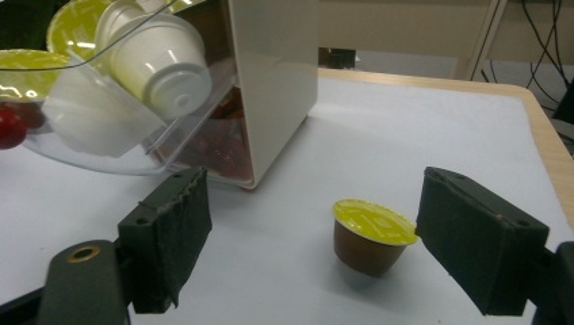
Query: Find a capsule and give the pixel.
Result: x=371, y=237
Query: Give the pixel coordinates of the dispenser.
Result: x=275, y=81
